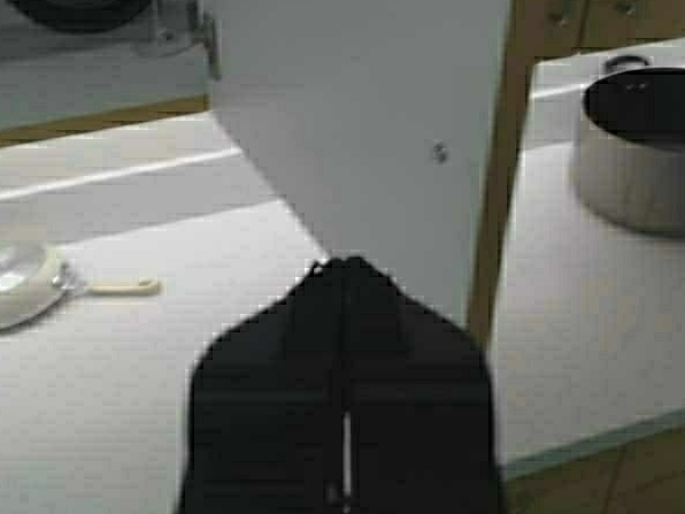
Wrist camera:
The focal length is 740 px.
From the camera's point of view, is pixel [114, 269] more than 67 cm away? Answer in JSON.
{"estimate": true}

How far does pixel [22, 381] lie from the point of view of this shot? Measure in cm. Answer in JSON.
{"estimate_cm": 85.3}

Distance between pixel [639, 159] and pixel [537, 217] please
Measure in cm. Answer in JSON.
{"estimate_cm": 17.7}

Can you tell how far pixel [537, 217] is from the camera? Measure in cm. Answer in JSON.
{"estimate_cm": 110.4}

45 cm: is pixel [162, 370] farther than that from the camera? Answer in JSON.
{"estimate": true}

how far is pixel [28, 163] from pixel [114, 269] in real life
Measure in cm. Answer in JSON.
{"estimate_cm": 17.5}

Determine whether pixel [639, 159] is positioned at a distance of less than 200 cm from the camera. Answer in JSON.
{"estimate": true}

Camera-to-pixel [617, 257] range? Measure in cm. Answer in JSON.
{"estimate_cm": 101.3}

